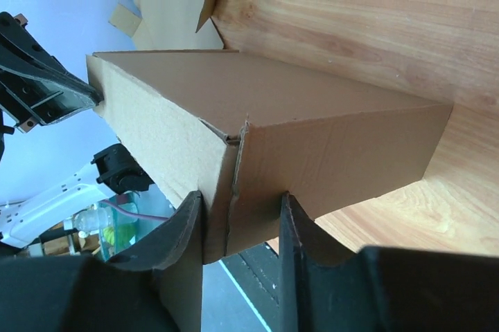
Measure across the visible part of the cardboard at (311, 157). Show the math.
Physical size ≈ 21.8 cm
Edges: (134, 157), (431, 157)
Size in the image = 431 − 134 = 297 px
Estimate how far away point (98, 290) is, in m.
0.043
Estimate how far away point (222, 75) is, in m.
0.221
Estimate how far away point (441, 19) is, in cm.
20.3
